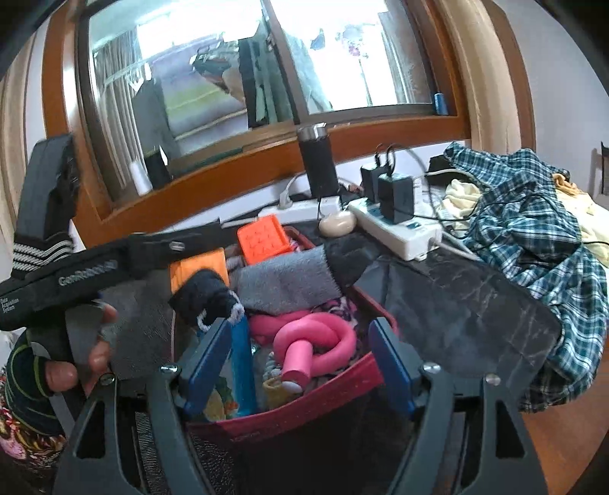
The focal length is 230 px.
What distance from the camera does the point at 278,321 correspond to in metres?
0.19

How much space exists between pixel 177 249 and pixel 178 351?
0.400ft

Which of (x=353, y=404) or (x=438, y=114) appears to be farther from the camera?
(x=438, y=114)

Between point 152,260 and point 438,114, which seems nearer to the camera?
point 152,260

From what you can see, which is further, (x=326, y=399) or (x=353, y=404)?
(x=353, y=404)

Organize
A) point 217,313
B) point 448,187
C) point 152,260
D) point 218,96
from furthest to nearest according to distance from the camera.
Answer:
1. point 218,96
2. point 448,187
3. point 217,313
4. point 152,260

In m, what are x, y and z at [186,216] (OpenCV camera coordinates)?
(-0.325, -0.126, 0.611)

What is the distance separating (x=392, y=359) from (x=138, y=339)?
36.9 cm

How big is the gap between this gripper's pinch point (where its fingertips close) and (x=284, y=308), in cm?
6.7

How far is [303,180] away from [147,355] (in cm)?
61.1

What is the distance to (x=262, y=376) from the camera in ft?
0.53

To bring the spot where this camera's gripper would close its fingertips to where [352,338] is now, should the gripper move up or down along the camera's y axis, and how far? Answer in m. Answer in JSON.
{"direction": "down", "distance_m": 0.021}

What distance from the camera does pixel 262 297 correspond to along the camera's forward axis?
7.71 inches

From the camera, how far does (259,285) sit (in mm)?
199

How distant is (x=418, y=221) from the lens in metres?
0.31

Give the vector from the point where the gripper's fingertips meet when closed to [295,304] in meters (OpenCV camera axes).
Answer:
(-0.004, 0.001, 0.067)

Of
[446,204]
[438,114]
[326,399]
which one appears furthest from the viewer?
[438,114]

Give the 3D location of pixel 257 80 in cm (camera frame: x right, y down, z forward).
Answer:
(-16.3, -70.4, 71.0)

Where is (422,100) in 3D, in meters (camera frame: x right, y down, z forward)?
(0.584, -0.758, 0.802)

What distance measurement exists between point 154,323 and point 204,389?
0.31m

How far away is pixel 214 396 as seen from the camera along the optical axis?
150 millimetres

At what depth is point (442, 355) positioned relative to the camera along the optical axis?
17.1 centimetres

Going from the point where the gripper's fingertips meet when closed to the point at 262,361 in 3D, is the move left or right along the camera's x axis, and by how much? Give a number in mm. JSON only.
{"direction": "left", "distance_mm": 31}

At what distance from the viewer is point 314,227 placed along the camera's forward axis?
45.4 centimetres

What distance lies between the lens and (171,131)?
128.0 cm

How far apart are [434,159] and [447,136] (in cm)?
33.4

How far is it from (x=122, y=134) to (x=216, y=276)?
2.14m
